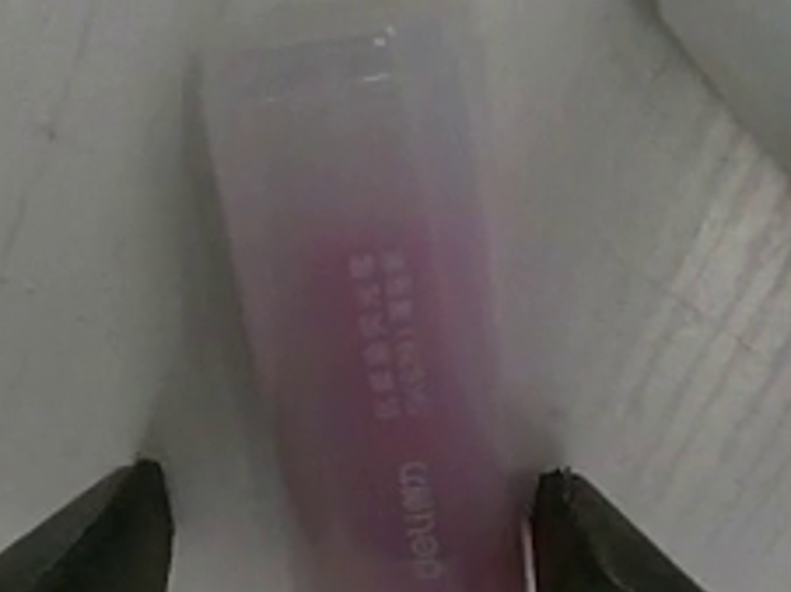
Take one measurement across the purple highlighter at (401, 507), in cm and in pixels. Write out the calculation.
Physical size ≈ 2.3 cm
Opposite edges: (297, 528), (517, 484)
Size in the image = √((517 - 297)² + (528 - 484)²) = 224 px
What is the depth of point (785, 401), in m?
0.144
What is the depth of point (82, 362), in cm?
14.1
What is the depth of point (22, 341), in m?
0.140
